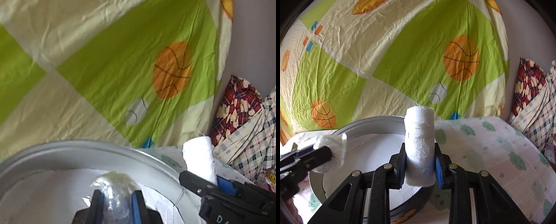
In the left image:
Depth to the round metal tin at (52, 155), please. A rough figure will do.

Approximately 0.27 m.

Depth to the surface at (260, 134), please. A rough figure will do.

Approximately 0.67 m.

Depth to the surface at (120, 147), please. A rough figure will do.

Approximately 0.31 m.

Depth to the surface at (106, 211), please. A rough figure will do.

Approximately 0.10 m.

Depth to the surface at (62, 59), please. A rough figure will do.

Approximately 0.28 m.

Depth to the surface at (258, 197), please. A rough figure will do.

Approximately 0.15 m.

